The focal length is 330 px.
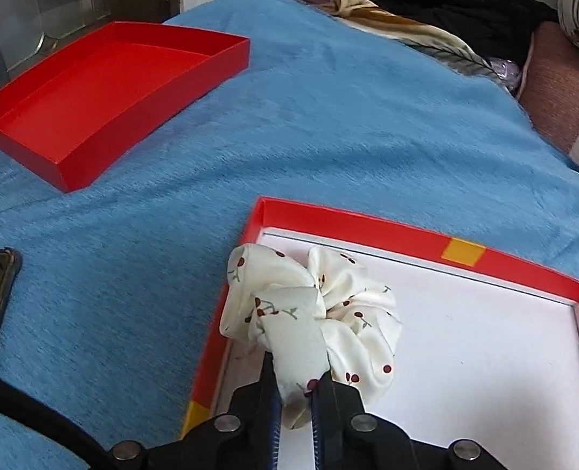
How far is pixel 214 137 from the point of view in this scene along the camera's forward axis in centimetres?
24.5

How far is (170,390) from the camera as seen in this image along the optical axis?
136 millimetres

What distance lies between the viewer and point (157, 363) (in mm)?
143

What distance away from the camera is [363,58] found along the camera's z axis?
346mm

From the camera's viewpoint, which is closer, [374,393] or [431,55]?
[374,393]

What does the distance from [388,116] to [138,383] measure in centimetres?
29.0

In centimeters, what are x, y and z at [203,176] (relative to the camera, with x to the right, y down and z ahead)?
(-5.7, -3.9, 21.2)

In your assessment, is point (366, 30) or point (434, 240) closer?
point (434, 240)

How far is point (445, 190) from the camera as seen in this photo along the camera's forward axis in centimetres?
24.1

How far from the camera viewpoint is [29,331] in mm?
141

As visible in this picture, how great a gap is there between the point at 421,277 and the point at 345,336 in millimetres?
91

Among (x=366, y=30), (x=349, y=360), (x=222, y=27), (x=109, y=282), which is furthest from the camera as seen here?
(x=366, y=30)

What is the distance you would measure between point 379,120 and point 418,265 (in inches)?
6.03

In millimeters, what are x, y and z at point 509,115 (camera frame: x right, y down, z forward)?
(292, -172, 355)

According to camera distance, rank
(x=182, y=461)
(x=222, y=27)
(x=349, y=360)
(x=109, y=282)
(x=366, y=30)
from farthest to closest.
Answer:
(x=366, y=30) > (x=222, y=27) > (x=109, y=282) > (x=349, y=360) > (x=182, y=461)

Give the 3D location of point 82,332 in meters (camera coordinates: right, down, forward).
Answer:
(-0.111, 0.049, 0.146)

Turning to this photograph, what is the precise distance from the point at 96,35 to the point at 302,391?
0.485 m

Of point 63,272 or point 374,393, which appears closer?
point 374,393

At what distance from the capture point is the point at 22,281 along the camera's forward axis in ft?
0.520

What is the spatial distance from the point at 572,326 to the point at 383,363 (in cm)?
18.8

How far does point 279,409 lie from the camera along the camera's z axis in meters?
0.087

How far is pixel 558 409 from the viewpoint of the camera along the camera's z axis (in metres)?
0.139

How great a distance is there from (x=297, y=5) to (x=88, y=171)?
0.366 meters
